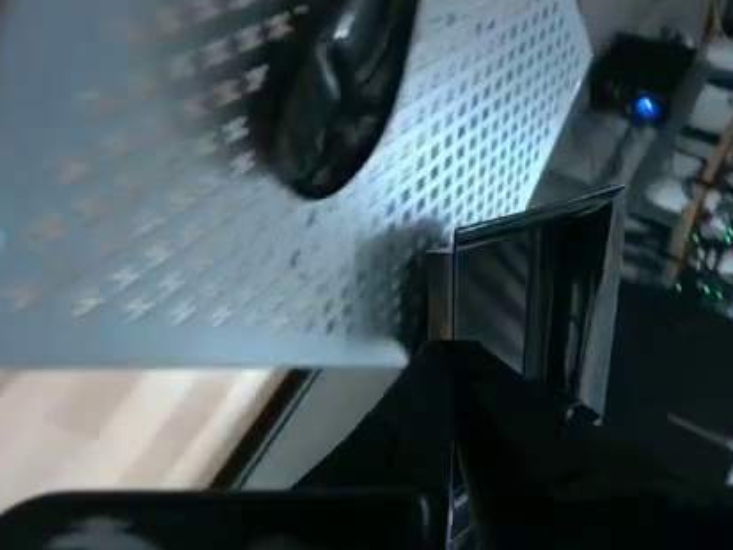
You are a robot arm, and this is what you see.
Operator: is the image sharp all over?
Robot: No, it's dim and parts of it are blurry.
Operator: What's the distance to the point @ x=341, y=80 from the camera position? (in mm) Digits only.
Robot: 173
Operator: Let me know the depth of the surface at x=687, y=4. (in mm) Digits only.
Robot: 3885
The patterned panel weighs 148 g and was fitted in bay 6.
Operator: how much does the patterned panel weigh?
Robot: 148 g
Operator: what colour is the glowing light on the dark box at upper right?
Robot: It's blue.
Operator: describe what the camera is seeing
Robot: A pale panel with a repeating pattern and a glossy black object against it, next to a shiny open frame, with dark cluttered equipment in the background.
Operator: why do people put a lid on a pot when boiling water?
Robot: It traps heat so the water boils faster.
